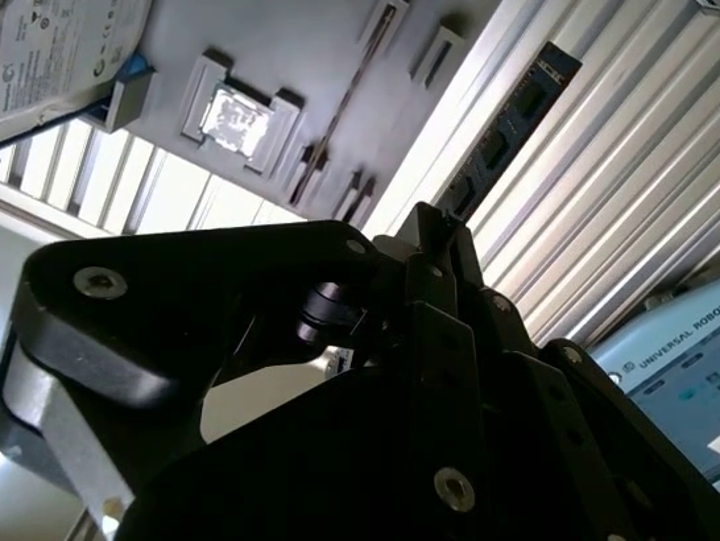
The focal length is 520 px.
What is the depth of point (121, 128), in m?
0.34
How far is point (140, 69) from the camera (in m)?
0.31
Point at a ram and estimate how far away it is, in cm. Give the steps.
Location: (512, 123)
Edges: (450, 211), (564, 53)
Apparent size = sqrt((564 - 450)^2 + (211 - 53)^2) = 195 px
Real size ≈ 5.3 cm
Depth = focal length * real size / apparent size = 520 * 5.3 / 195 = 14.1 cm
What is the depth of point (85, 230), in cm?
37.9
